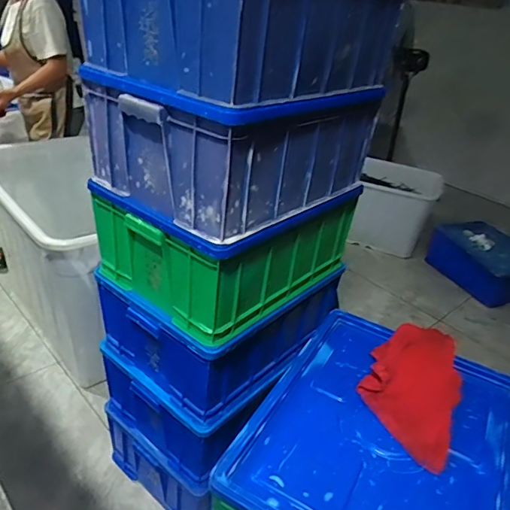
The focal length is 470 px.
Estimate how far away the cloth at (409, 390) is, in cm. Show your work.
Edges: (431, 328), (431, 473)
Real size ≈ 27.9 cm
Size in pixels = 473 - 328 = 145 px
Distance from the camera = focal length · real size / size in pixels = 470 · 27.9 / 145 = 90.4 cm
